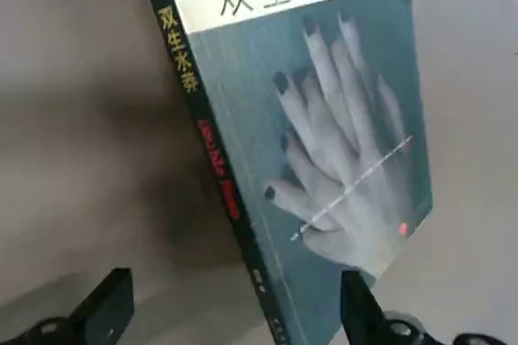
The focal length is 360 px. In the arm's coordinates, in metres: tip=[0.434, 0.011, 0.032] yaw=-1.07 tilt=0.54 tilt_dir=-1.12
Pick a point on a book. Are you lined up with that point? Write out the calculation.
Book: pixel (286, 28)
Spot straight below the gripper: (208, 249)
Offset right in the image ≈ 0.024 m
Offset up in the image ≈ 0.105 m
Image right, in the arm's axes = (cos(yaw), sin(yaw)) = (cos(-1.07), sin(-1.07)) = (0.480, -0.877)
Image up, in the arm's axes = (-sin(yaw), cos(yaw)) = (0.877, 0.480)
Move = offset right × image right + offset up × image up = 0.024 × (0.480, -0.877) + 0.105 × (0.877, 0.480) = (0.104, 0.029) m
Goal = tip + move = (0.434, 0.011) + (0.104, 0.029) = (0.538, 0.040) m
Length of the move = √(0.104² + 0.029²) = 0.108 m
Lined up (within 0.02 m)? 0.108 ≥ 0.02, so no
